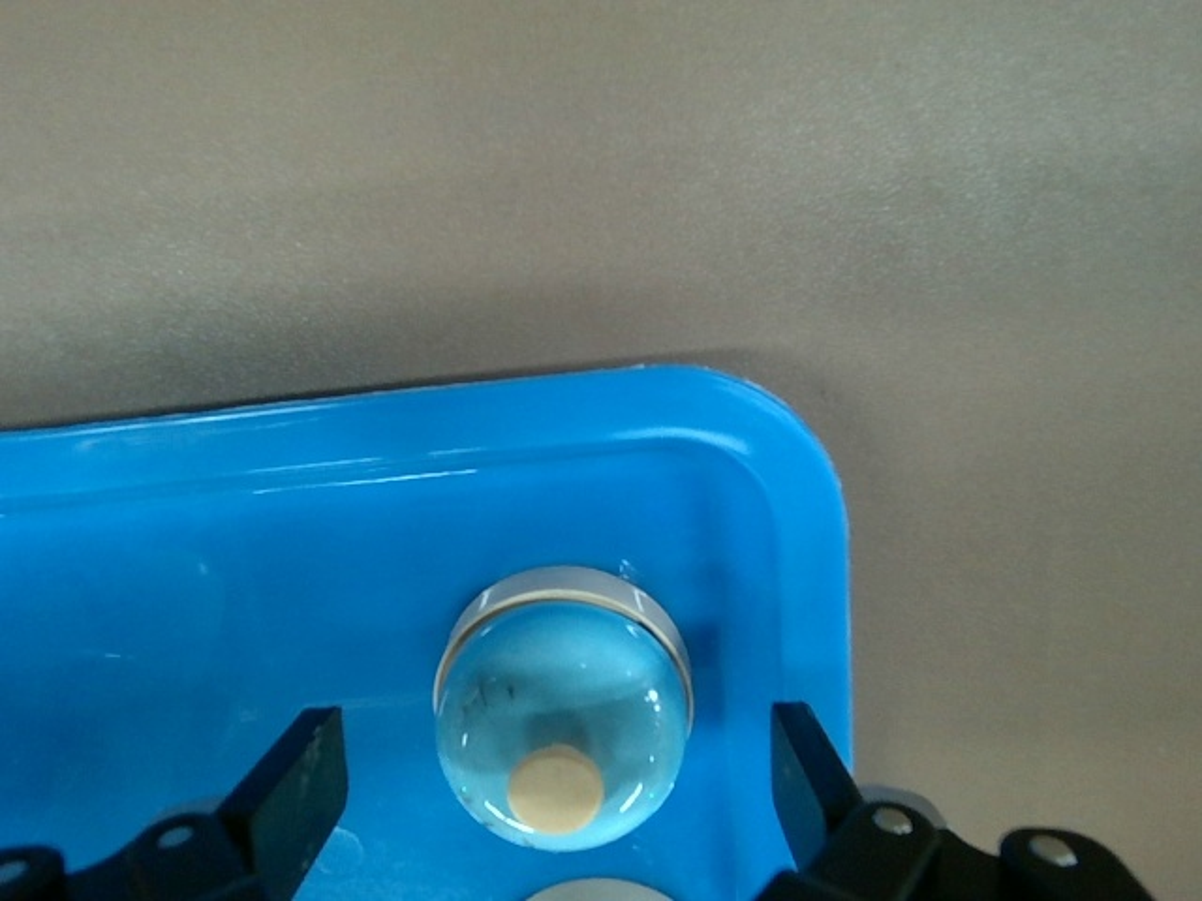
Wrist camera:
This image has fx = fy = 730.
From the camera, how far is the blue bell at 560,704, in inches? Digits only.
5.9
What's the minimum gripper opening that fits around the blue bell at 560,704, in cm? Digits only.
5.8
